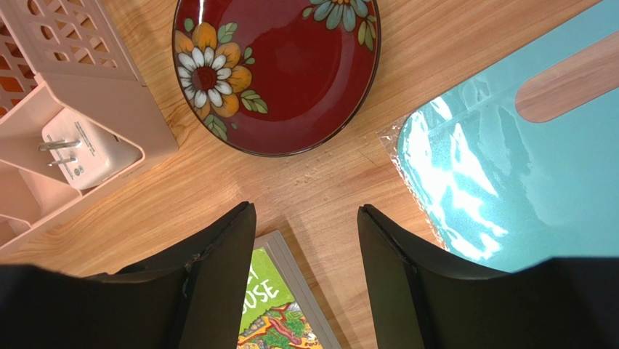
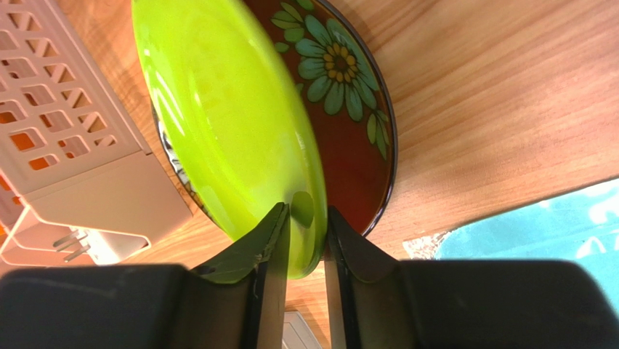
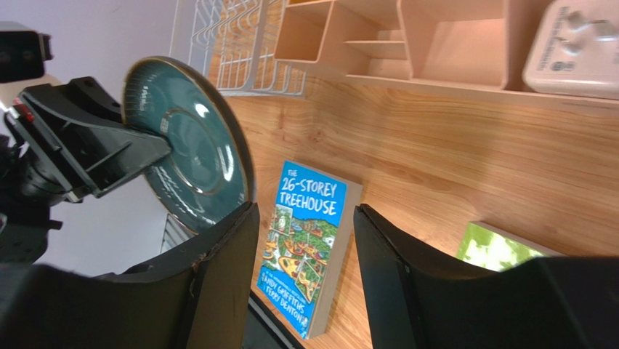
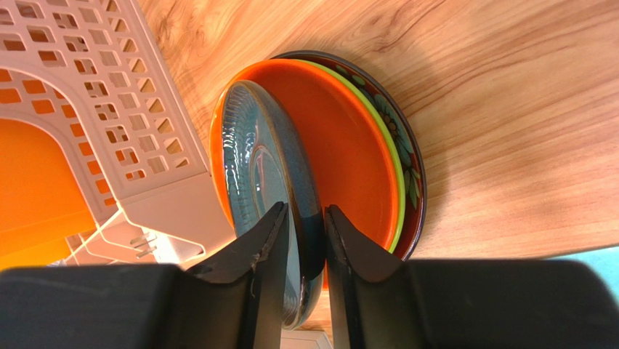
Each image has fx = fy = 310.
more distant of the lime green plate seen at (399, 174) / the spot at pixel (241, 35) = The spot at pixel (241, 35).
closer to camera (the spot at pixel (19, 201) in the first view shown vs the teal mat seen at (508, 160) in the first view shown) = The teal mat seen at (508, 160) in the first view shown.
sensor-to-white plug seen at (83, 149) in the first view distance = 232mm.
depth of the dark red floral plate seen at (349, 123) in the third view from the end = 142mm.
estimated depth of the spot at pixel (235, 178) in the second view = 175mm.
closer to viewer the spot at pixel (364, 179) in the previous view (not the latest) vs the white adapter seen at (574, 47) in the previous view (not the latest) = The white adapter seen at (574, 47) in the previous view (not the latest).
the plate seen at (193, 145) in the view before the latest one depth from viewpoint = 226mm.
